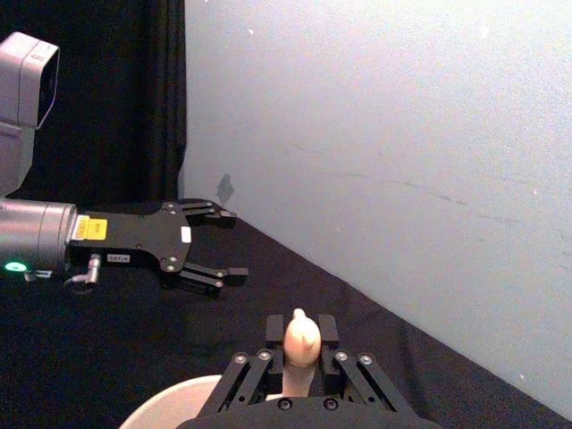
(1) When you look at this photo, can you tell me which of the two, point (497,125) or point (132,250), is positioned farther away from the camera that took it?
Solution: Point (497,125)
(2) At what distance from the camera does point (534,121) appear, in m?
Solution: Approx. 0.348 metres
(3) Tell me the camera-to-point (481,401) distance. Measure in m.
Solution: Approx. 0.353 metres
